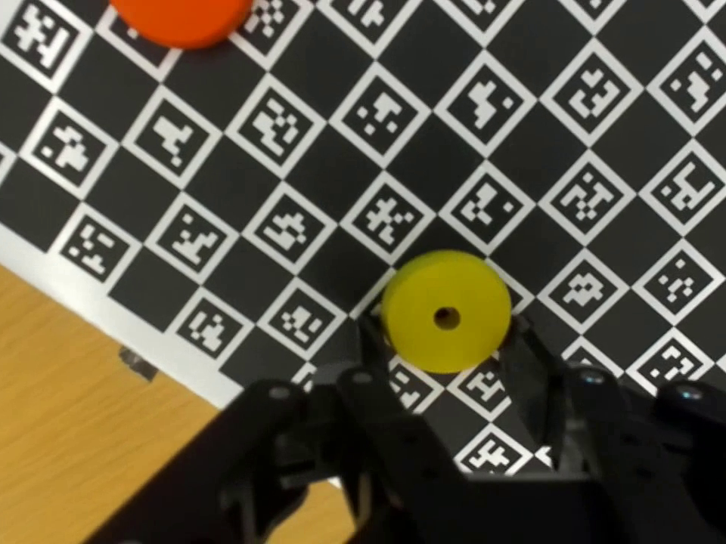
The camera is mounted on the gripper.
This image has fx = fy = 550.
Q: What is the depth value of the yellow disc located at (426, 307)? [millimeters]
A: ~157mm
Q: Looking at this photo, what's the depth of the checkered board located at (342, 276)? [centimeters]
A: ~16.3cm
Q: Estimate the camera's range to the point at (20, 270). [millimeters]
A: ~158mm
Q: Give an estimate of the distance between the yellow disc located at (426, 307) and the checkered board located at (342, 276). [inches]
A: ~1.0in
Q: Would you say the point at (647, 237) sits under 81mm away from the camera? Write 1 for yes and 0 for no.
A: 0
